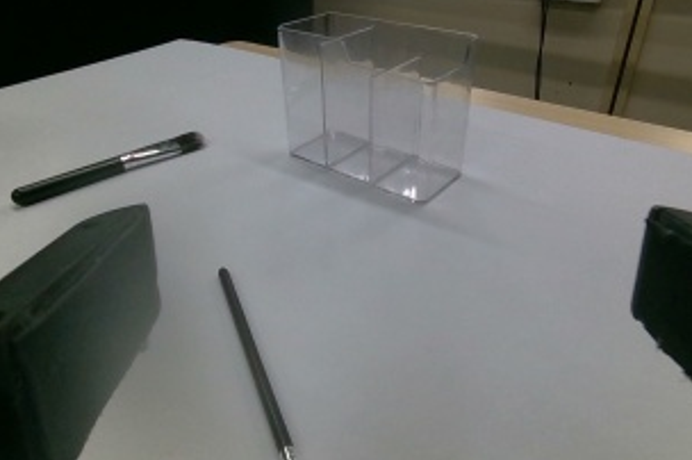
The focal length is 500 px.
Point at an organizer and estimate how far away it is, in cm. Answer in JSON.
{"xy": [379, 74], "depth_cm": 30.3}
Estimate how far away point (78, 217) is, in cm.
32.3
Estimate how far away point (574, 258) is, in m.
0.280
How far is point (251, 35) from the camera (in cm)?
127.9
